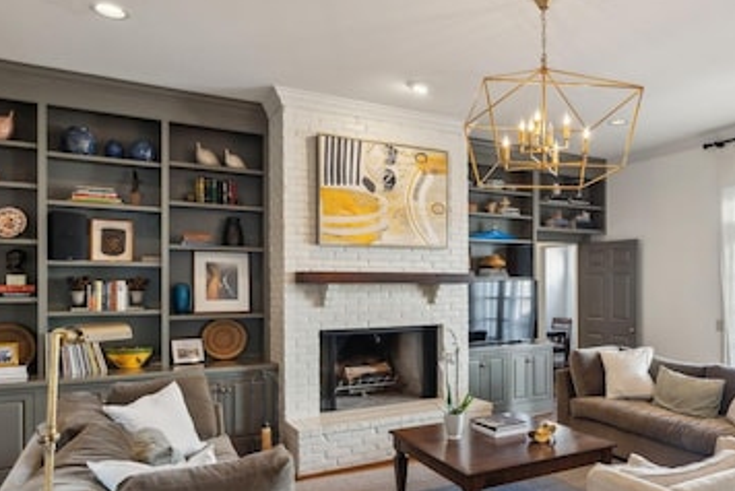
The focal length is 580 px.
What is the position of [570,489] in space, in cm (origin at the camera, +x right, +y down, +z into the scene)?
(133, 162, 350)

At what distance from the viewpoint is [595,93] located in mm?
4407

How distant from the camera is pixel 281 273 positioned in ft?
15.8

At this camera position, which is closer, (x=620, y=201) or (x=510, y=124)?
(x=510, y=124)

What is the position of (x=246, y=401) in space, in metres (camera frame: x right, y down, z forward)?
(-0.92, 1.25, 4.77)

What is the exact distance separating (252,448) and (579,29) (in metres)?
3.90

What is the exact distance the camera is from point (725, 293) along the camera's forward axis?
193 inches

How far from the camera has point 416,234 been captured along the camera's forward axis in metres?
5.11

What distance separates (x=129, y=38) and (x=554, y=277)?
16.2ft

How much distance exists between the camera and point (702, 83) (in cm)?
406

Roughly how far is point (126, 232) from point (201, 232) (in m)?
0.54

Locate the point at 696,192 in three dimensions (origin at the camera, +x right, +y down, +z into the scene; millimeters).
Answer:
(3353, -553, 5405)

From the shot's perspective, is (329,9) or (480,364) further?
(480,364)

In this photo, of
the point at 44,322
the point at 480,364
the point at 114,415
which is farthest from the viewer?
the point at 480,364

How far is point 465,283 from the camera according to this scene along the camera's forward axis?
5.27m

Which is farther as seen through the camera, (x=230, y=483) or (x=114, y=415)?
(x=114, y=415)

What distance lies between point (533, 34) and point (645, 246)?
11.5ft

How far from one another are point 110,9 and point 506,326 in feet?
14.2

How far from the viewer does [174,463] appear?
2797 mm

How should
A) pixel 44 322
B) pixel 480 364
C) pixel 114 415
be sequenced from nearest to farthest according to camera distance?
1. pixel 114 415
2. pixel 44 322
3. pixel 480 364

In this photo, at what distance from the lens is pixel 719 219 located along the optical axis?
202 inches

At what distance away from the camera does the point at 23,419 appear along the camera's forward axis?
167 inches

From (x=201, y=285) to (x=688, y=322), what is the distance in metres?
4.63
